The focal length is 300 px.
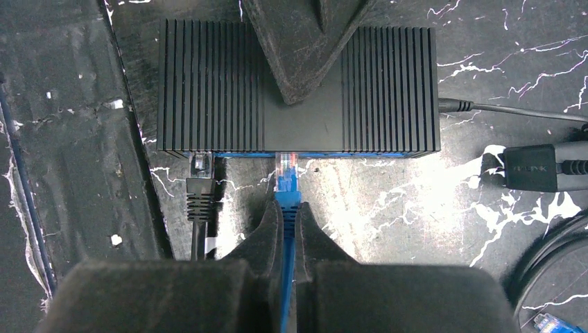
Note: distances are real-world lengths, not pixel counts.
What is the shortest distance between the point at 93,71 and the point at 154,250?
107mm

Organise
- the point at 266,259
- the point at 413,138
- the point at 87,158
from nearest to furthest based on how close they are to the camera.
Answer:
the point at 266,259 < the point at 413,138 < the point at 87,158

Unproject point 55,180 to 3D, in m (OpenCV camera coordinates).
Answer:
(-0.135, 0.006, 0.167)

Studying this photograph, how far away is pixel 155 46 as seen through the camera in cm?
17.0

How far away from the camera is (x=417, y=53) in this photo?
15.1 cm

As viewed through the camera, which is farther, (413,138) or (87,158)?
(87,158)

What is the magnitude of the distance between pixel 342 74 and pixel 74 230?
0.557 feet

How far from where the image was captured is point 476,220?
18.5 centimetres

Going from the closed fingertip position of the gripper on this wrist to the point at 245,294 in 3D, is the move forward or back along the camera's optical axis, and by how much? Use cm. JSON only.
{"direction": "back", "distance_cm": 11.0}

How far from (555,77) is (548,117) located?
26 mm

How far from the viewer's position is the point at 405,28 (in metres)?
0.152

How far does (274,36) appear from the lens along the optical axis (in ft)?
0.349

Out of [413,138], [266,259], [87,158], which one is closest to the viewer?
[266,259]

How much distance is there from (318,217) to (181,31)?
0.121m

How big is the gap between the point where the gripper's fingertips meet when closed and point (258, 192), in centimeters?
3.2

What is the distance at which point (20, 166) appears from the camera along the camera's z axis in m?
0.165

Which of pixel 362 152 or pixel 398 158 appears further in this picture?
pixel 398 158

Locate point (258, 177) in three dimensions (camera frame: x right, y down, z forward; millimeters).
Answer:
(-21, 5, 174)

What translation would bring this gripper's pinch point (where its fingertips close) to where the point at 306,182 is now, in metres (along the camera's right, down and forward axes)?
(0.009, -0.011, 0.027)

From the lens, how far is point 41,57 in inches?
6.58

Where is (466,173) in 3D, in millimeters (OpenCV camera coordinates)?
(106, 3, 184)

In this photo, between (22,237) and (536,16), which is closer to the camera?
(22,237)

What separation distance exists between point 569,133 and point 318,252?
0.671 feet

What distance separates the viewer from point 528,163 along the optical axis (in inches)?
6.52

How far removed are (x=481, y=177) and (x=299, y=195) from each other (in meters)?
0.120

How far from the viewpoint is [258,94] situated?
0.144 metres

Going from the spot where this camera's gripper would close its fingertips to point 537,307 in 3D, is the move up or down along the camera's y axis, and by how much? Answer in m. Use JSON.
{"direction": "down", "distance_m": 0.068}
